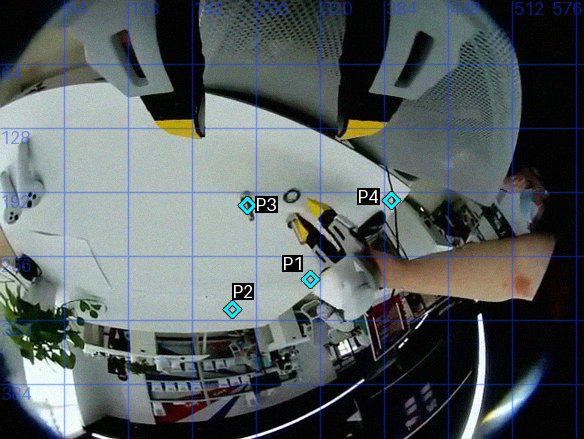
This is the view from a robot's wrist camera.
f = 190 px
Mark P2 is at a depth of 77 cm.
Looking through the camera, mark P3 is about 32 cm away.
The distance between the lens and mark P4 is 51 cm.
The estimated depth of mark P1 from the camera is 75 cm.
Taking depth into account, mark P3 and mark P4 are 44 cm apart.
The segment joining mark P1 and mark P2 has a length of 37 cm.
